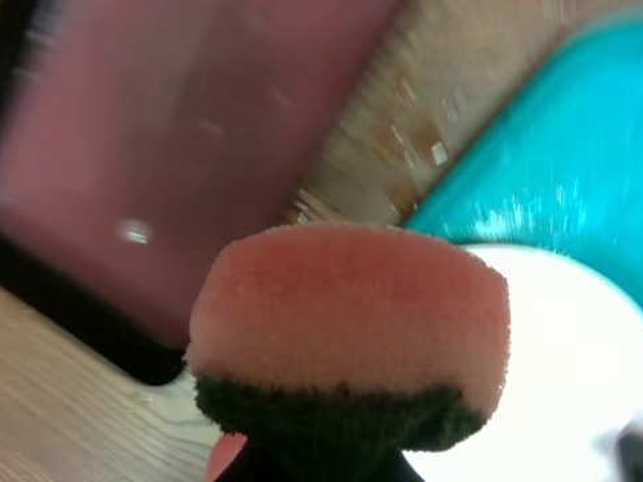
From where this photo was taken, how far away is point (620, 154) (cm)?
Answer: About 22.2cm.
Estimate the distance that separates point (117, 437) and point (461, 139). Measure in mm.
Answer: About 295mm.
